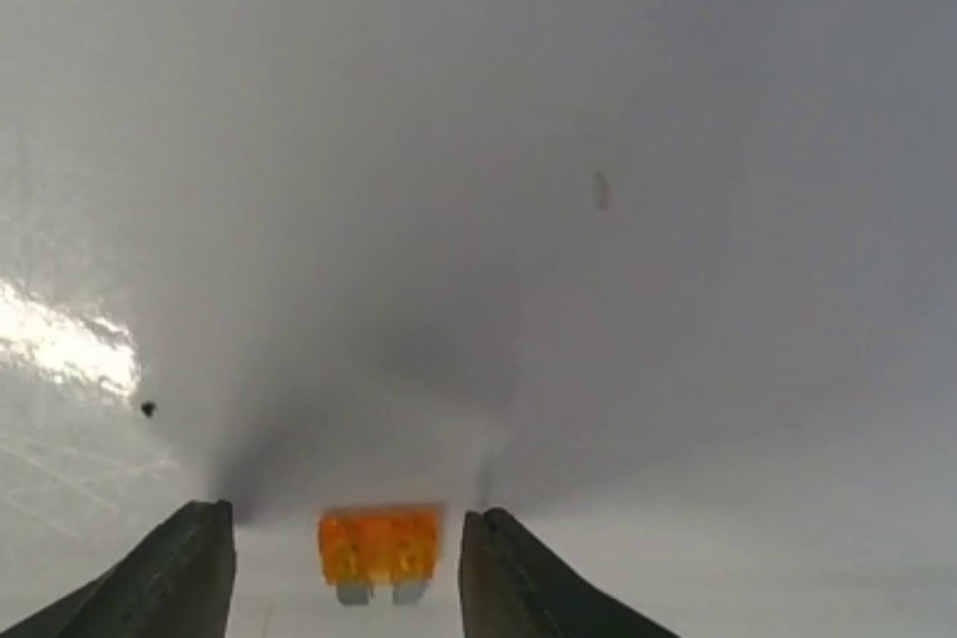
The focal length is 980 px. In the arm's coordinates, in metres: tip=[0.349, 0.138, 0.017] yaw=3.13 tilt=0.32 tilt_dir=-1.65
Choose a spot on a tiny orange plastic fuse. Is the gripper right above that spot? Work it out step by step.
Tiny orange plastic fuse: at (374, 547)
Where the gripper would land: (327, 501)
Gap right in the image ≈ 0.007 m
Gap up in the image ≈ -0.007 m
Image right, in the arm's axes = (cos(yaw), sin(yaw)) = (cos(3.13), sin(3.13)) = (-1.000, 0.012)
Image up, in the arm's axes = (-sin(yaw), cos(yaw)) = (-0.012, -1.000)
Move = gap right × image right + gap up × image up = 0.007 × (-1.000, 0.012) + (-0.007) × (-0.012, -1.000) = (-0.007, 0.007) m
Target = tip + move = (0.349, 0.138) + (-0.007, 0.007) = (0.342, 0.145) m
Distance to move = √((-0.007)² + 0.007²) = 0.010 m
Lined up (within 0.02 m)? 0.010 < 0.02, so yes
